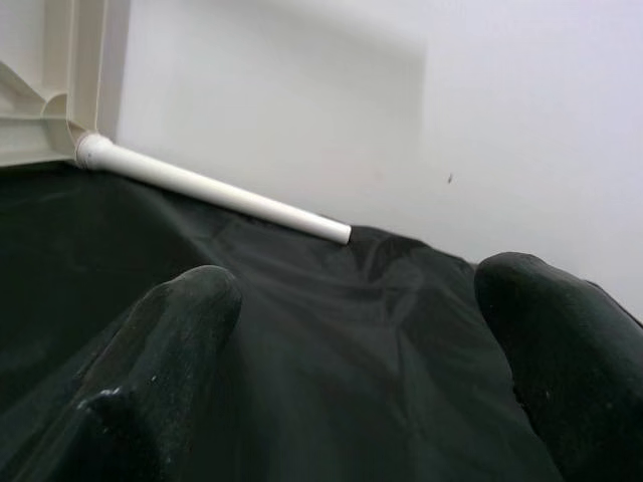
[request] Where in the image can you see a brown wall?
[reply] I can't tell, because I don't see any brown wall.
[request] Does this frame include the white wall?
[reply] yep
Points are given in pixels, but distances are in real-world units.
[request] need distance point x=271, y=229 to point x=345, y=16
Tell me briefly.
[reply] The straight-line distance between point x=271, y=229 and point x=345, y=16 is 26.5 cm.
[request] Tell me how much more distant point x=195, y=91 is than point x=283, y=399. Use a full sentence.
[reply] From the camera, point x=195, y=91 is more distant than point x=283, y=399 by 32.5 cm.
